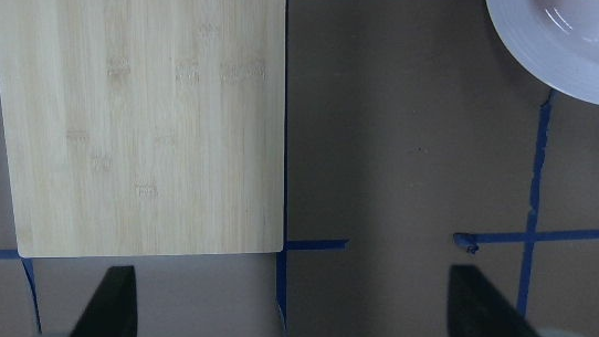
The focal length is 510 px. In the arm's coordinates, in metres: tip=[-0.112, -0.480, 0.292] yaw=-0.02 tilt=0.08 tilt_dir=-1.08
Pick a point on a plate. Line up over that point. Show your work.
Plate: at (546, 25)
Going straight down, the gripper lands at: (252, 102)
Gap right in the image ~ 0.256 m
Gap up in the image ~ 0.060 m
Image right, in the arm's axes = (cos(yaw), sin(yaw)) = (cos(-0.02), sin(-0.02)) = (1.000, -0.020)
Image up, in the arm's axes = (-sin(yaw), cos(yaw)) = (0.020, 1.000)
Move = gap right * image right + gap up * image up = 0.256 * (1.000, -0.020) + 0.060 * (0.020, 1.000) = (0.257, 0.055) m
Goal = tip + move = (-0.112, -0.480) + (0.257, 0.055) = (0.145, -0.425) m
Length of the move = sqrt(0.257**2 + 0.055**2) = 0.263 m
Lined up already (within 0.02 m)? 0.263 >= 0.02, so no
